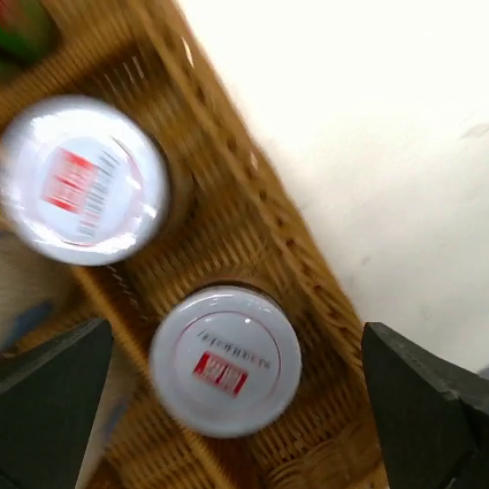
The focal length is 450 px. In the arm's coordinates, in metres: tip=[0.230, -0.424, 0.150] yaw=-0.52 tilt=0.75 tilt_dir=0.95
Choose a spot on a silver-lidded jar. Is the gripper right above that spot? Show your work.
Silver-lidded jar: pixel (224, 360)
Spot straight below the gripper: (230, 313)
Gap right in the picture ≈ -0.002 m
Gap up in the picture ≈ -0.020 m
Picture right, in the arm's axes = (cos(yaw), sin(yaw)) = (cos(-0.52), sin(-0.52)) = (0.868, -0.497)
Picture up, in the arm's axes = (-sin(yaw), cos(yaw)) = (0.497, 0.868)
Move = gap right · picture right + gap up · picture up = -0.002 · (0.868, -0.497) + (-0.020) · (0.497, 0.868) = (-0.012, -0.016) m
New position = tip + move = (0.230, -0.424) + (-0.012, -0.016) = (0.218, -0.440) m
Distance to move = √((-0.012)² + (-0.016)²) = 0.02000 m
Lined up (within 0.02 m)? 0.02000 ≥ 0.02, so no
